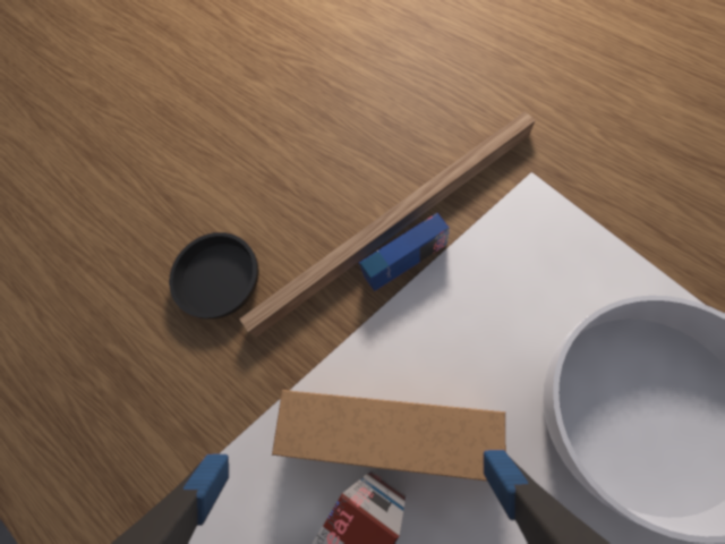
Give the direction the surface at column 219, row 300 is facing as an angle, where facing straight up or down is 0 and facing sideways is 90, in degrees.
0

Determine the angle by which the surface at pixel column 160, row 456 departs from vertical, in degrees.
90

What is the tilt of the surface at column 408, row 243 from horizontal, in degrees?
0

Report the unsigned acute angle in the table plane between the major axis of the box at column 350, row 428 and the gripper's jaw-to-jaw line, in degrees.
7

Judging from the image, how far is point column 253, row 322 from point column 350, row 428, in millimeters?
108

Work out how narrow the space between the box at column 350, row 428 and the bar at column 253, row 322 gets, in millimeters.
55

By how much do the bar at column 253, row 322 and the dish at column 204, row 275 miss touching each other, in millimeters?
11

